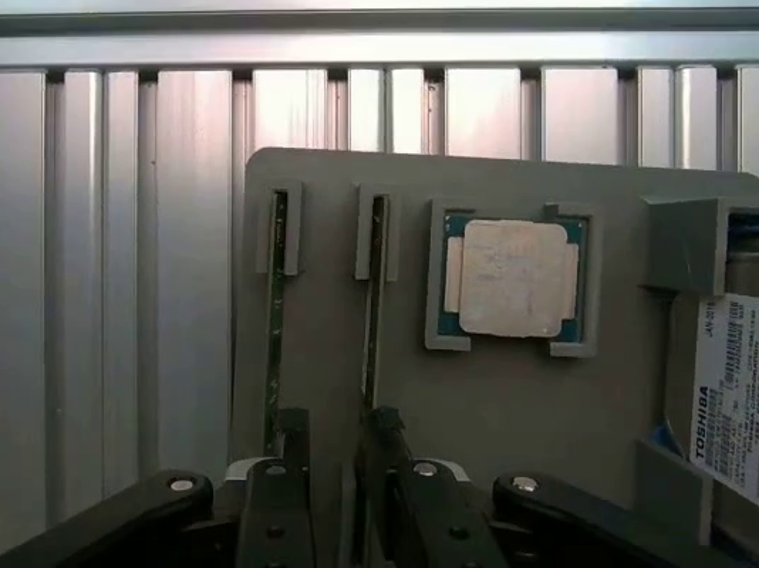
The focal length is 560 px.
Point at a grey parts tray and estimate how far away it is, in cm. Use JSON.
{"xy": [493, 405], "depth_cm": 22.1}
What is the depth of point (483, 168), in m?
0.224
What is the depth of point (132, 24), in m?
0.237
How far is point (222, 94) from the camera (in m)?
0.234
